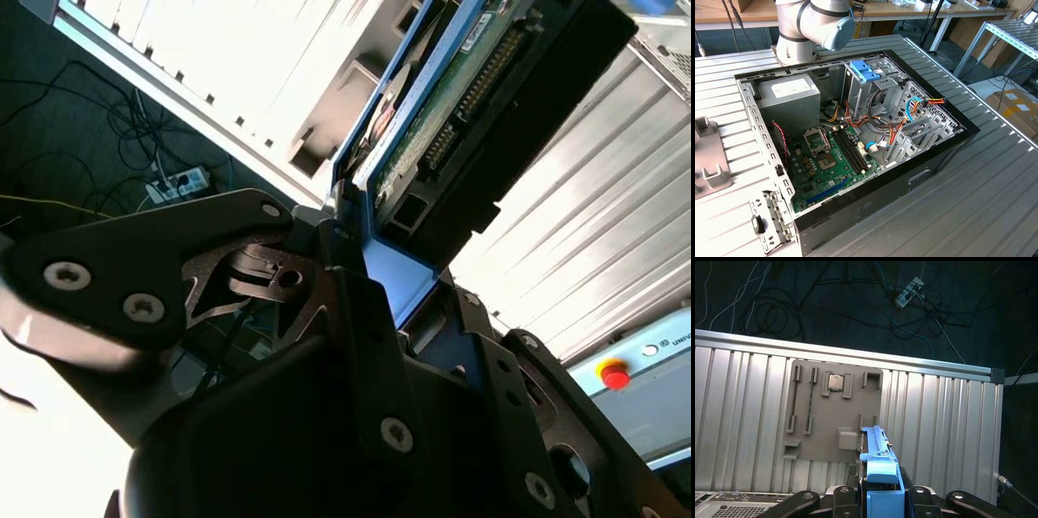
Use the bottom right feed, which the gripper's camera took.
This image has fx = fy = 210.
Judging by the image, how wide do you think the chip at (x=836, y=382) is (mm)? Digits only. Answer: 32
From the camera, how far is the grey parts tray at (x=837, y=416) (mm)? Digits only. Answer: 474
Say the depth of the chip at (x=836, y=382). Report lengths in mm. Digits only. Answer: 471
